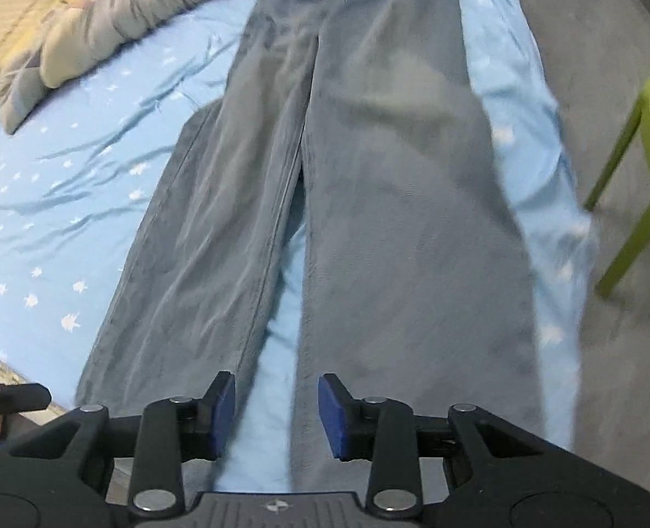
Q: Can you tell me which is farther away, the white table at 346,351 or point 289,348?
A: white table not visible
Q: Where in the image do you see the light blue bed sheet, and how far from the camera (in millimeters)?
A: 61,209, 566 mm
